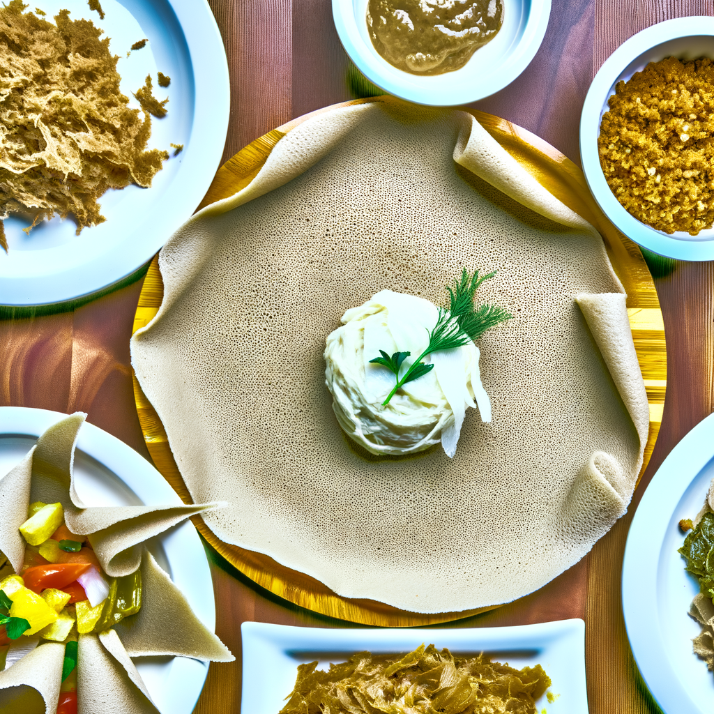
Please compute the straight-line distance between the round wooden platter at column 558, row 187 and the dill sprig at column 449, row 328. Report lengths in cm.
About 11.8 centimeters.
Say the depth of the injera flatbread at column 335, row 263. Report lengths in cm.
About 50.5 centimeters.
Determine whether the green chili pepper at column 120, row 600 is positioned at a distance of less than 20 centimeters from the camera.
No.
